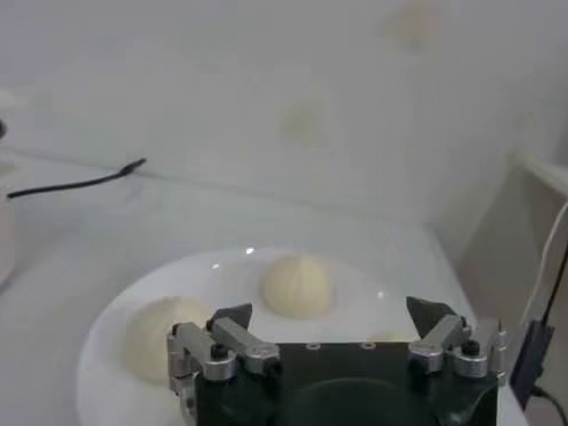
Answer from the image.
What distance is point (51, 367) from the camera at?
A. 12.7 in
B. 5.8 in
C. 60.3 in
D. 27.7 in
A.
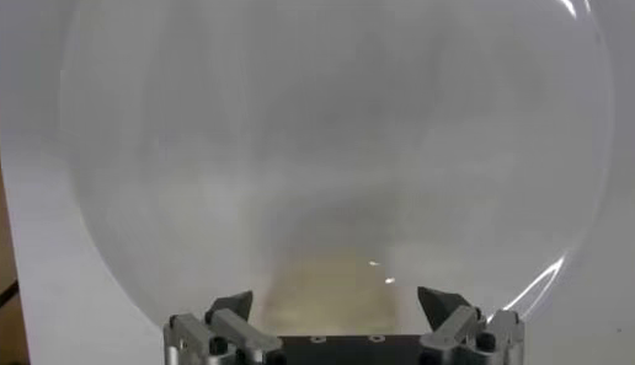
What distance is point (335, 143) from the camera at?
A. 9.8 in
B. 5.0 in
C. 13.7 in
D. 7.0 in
A.
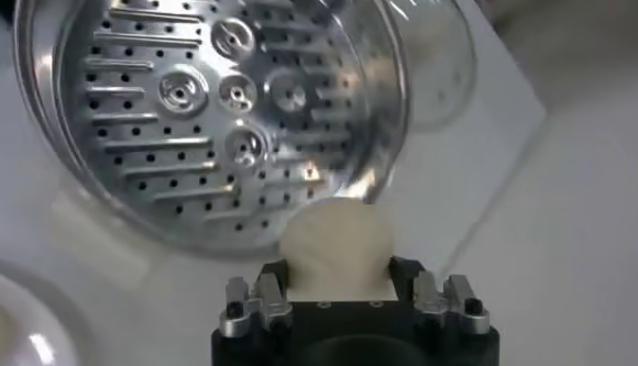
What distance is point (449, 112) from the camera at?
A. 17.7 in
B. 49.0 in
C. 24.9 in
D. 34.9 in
C.
